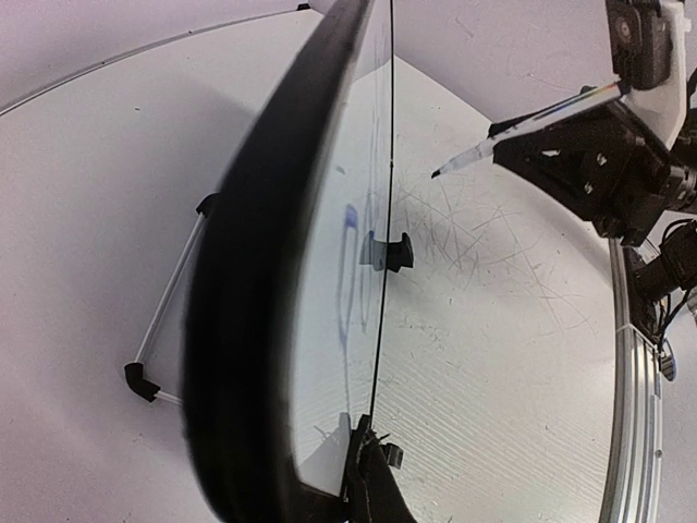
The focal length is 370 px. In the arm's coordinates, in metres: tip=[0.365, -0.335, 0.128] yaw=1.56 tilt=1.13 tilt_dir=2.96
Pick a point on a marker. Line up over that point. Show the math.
Marker: pixel (591, 98)
Spot straight below the gripper: (264, 469)
Gap right in the image ~ 0.123 m
Gap up in the image ~ 0.154 m
Image right, in the arm's axes = (cos(yaw), sin(yaw)) = (cos(1.56), sin(1.56)) = (0.011, 1.000)
Image up, in the arm's axes = (-sin(yaw), cos(yaw)) = (-1.000, 0.011)
Move = gap right * image right + gap up * image up = 0.123 * (0.011, 1.000) + 0.154 * (-1.000, 0.011) = (-0.153, 0.125) m
Goal = tip + move = (0.365, -0.335) + (-0.153, 0.125) = (0.212, -0.210) m
Distance to move = sqrt((-0.153)**2 + 0.125**2) = 0.198 m
Lined up before moving (within 0.02 m)? 0.198 >= 0.02, so no
